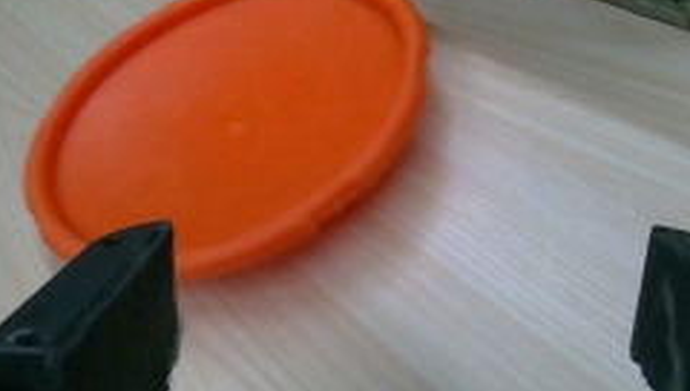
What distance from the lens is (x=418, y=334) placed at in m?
0.17

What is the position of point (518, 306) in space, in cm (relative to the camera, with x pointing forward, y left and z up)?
(16.4, -4.6, -2.9)

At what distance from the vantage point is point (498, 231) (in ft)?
0.59

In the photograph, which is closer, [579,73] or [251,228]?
[251,228]

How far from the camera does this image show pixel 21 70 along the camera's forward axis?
31.5 centimetres

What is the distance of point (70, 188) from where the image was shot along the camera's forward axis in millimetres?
228

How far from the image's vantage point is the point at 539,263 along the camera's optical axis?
0.17 meters

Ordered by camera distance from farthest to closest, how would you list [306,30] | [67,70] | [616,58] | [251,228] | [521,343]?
[67,70] → [306,30] → [616,58] → [251,228] → [521,343]

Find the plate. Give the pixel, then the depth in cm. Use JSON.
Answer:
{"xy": [231, 110], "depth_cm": 23.8}

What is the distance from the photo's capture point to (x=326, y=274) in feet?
0.62

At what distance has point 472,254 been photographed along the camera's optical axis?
0.582 feet

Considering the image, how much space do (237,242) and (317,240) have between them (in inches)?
1.09

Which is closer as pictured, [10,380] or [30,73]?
[10,380]

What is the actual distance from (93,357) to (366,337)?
0.11 m

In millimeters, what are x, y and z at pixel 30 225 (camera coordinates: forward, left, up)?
(243, 123, -12)

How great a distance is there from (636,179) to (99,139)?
191 millimetres

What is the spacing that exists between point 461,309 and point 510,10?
12.2cm

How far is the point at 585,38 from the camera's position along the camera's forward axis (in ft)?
0.70
